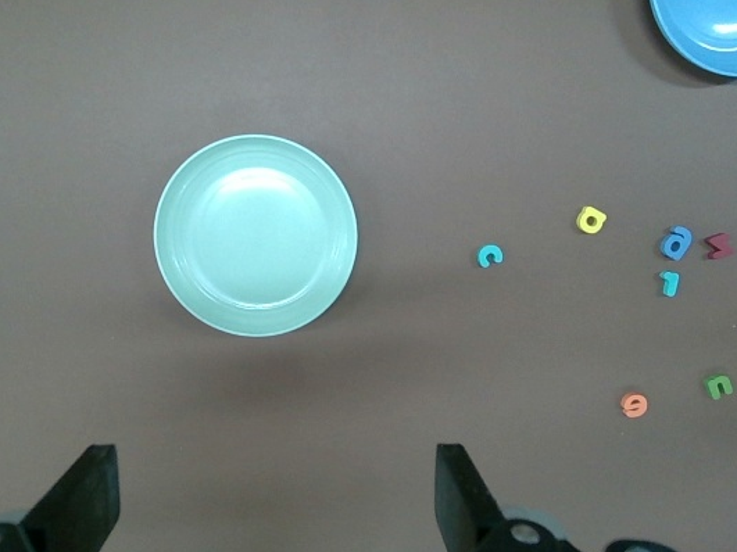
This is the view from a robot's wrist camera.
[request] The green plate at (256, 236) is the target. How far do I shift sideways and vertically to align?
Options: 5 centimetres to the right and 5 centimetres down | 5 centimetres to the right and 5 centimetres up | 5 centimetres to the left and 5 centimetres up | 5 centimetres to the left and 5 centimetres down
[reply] 5 centimetres to the left and 5 centimetres up
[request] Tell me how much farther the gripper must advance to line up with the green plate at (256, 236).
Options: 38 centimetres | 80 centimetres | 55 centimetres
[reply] 38 centimetres
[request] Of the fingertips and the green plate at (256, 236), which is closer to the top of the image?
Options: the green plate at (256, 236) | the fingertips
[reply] the green plate at (256, 236)
